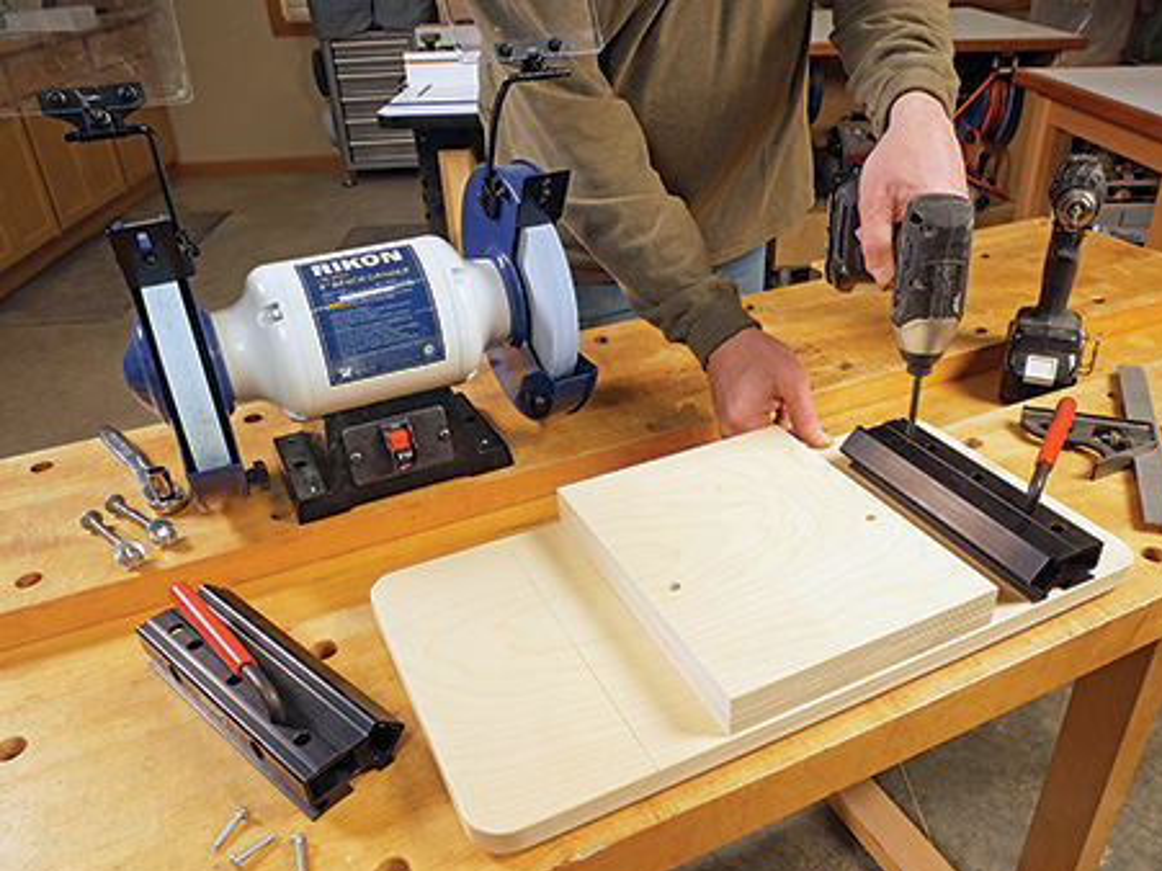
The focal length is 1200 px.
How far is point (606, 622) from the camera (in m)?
0.931
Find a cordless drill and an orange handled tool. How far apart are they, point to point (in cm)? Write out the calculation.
Cordless drill: pixel (913, 271), depth ≈ 100.5 cm
Orange handled tool: pixel (228, 648), depth ≈ 88.8 cm
Gap in the image plane ≈ 61.1 cm
Depth gap = 100.5 - 88.8 = 11.7 cm
Distance = √(gap in the image plane² + depth gap²) = √(61.1² + 11.7²) = 62.2 cm
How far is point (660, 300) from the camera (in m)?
1.213
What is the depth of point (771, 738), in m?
0.867
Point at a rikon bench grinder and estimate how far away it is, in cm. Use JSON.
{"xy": [354, 331], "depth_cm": 99.1}
